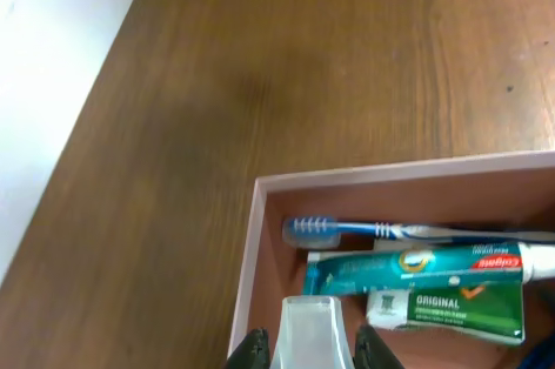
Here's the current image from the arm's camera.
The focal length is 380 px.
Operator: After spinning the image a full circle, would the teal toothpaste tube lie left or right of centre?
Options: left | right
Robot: right
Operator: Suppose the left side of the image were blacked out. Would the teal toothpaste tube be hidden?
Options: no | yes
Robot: no
